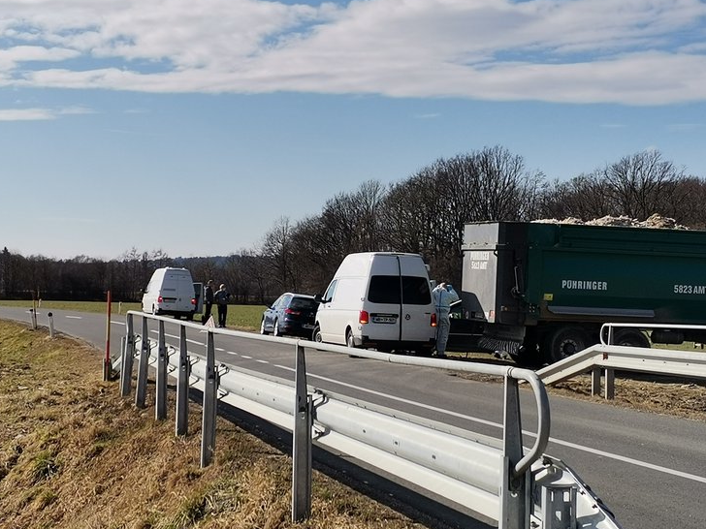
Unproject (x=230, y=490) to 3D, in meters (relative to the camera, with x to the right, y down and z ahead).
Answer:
(-0.95, 1.75, 6.88)

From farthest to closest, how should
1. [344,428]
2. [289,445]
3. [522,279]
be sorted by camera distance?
[522,279]
[289,445]
[344,428]

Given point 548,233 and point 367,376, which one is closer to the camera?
point 367,376

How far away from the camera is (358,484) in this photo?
6.69 metres

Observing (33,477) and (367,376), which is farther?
(367,376)

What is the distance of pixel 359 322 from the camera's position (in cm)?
2160

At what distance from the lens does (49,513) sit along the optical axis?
29.0ft

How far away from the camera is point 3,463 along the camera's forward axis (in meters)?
10.9

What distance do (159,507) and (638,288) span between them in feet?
52.9

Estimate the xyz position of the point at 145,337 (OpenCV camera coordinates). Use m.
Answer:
(-2.73, 0.97, 11.75)

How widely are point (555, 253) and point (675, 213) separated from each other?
188ft

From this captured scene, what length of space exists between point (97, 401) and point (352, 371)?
6.21 meters

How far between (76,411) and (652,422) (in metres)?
7.59

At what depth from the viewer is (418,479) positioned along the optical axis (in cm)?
457

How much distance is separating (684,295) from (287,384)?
16751 millimetres

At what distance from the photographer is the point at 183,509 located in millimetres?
6867

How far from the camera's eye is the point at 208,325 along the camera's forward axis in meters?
9.19

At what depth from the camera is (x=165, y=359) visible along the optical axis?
9934 millimetres

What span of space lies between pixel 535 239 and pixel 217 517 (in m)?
15.5

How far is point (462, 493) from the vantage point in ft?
13.6

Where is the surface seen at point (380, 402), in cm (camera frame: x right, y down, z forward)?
(39, 195, 1260)

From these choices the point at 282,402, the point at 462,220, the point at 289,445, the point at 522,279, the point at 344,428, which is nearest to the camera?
the point at 344,428

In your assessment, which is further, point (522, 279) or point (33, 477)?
point (522, 279)
